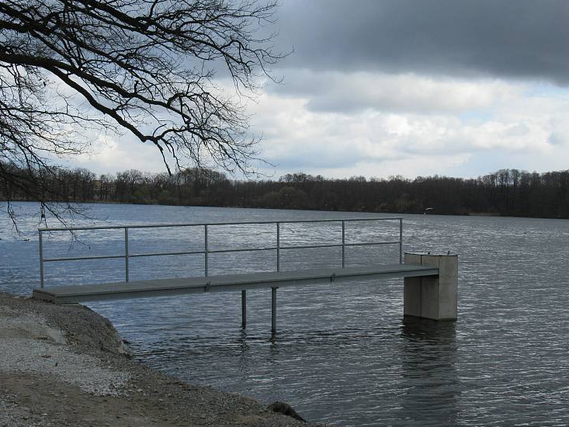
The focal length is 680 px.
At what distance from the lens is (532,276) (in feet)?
112

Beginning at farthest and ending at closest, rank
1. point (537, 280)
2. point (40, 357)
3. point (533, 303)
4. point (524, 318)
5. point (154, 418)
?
point (537, 280) > point (533, 303) > point (524, 318) > point (40, 357) > point (154, 418)

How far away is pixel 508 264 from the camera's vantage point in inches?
1646

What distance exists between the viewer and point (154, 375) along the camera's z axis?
27.5 ft

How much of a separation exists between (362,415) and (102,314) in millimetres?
11553

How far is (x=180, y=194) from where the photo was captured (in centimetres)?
1346

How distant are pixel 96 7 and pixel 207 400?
645cm

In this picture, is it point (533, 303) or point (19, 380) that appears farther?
point (533, 303)

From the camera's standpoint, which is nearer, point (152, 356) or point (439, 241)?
point (152, 356)

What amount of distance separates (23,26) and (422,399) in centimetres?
886

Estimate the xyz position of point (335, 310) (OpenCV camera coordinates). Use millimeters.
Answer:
(1592, 3029, 21269)

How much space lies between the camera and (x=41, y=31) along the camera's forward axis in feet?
36.1

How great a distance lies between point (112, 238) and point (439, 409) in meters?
55.0

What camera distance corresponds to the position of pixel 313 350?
49.3ft

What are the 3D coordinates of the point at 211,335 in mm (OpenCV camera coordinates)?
(-1781, 2983, 16670)

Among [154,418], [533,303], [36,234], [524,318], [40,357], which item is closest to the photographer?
[154,418]

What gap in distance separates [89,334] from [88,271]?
23.6m

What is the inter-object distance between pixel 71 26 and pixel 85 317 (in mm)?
4811

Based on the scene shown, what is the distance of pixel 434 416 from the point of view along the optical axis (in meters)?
10.4

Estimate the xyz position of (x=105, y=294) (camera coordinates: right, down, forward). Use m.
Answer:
(-3.48, 1.58, 13.30)

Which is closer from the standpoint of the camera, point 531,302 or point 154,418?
point 154,418

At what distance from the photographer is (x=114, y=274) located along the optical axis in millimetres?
32007

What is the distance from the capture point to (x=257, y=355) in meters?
14.3
